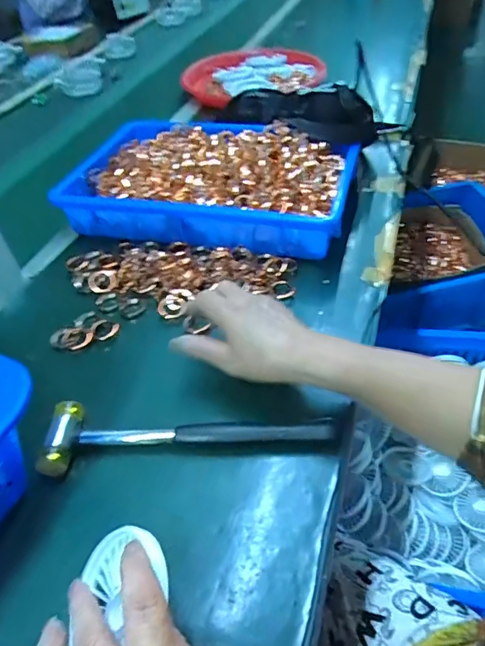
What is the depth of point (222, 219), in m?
0.594
